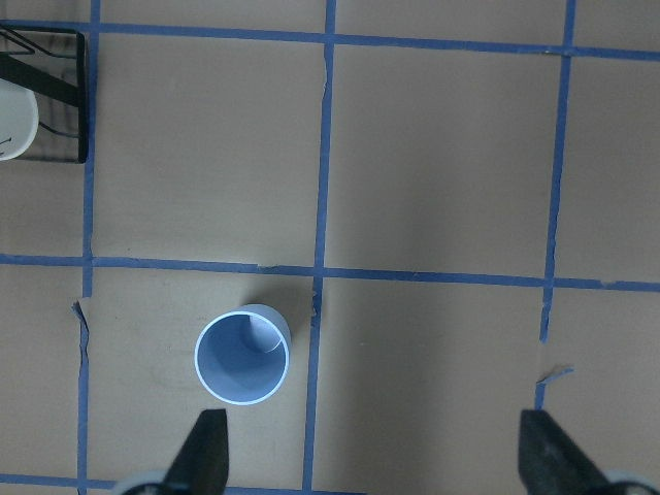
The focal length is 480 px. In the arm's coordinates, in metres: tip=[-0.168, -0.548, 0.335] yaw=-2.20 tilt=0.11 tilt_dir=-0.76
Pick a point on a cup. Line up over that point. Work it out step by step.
Cup: at (241, 350)
Going straight down, the gripper lands at: (343, 303)
Gap right in the image ≈ -0.105 m
Gap up in the image ≈ -0.044 m
Image right, in the arm's axes = (cos(yaw), sin(yaw)) = (cos(-2.20), sin(-2.20)) = (-0.589, -0.808)
Image up, in the arm's axes = (-sin(yaw), cos(yaw)) = (0.808, -0.589)
Move = gap right × image right + gap up × image up = -0.105 × (-0.589, -0.808) + (-0.044) × (0.808, -0.589) = (0.026, 0.111) m
Target = tip + move = (-0.168, -0.548) + (0.026, 0.111) = (-0.142, -0.437) m
Length of the move = √(0.026² + 0.111²) = 0.114 m
Lined up to begin with (within 0.02 m)? 0.114 ≥ 0.02, so no
